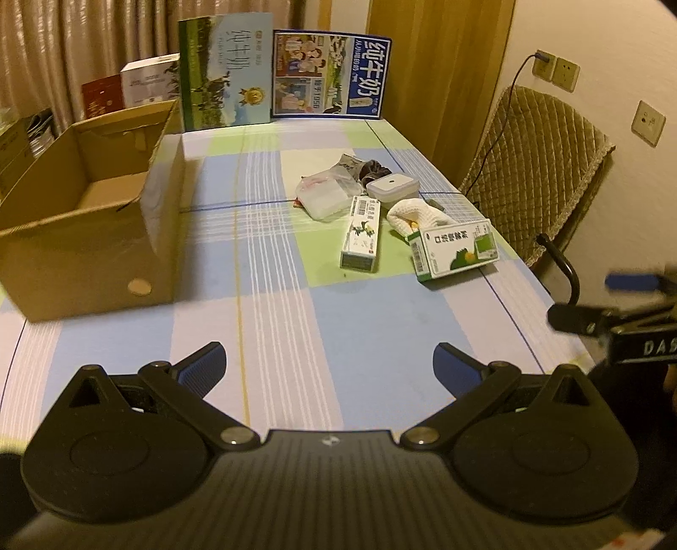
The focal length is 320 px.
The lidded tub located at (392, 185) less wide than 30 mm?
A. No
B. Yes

A

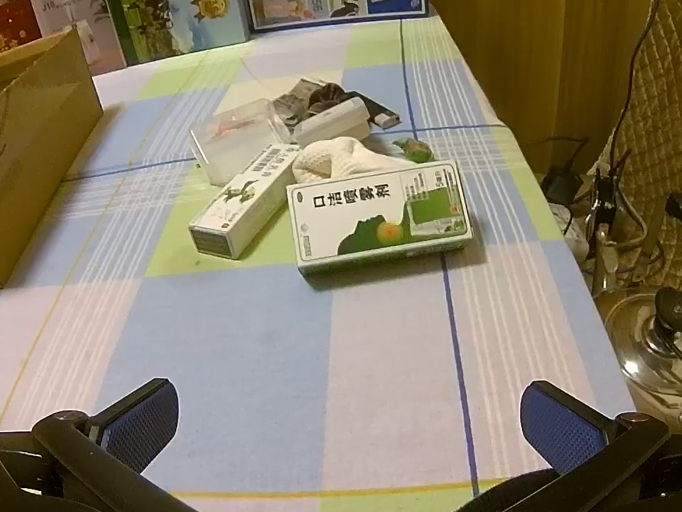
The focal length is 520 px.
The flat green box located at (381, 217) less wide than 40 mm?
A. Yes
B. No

B

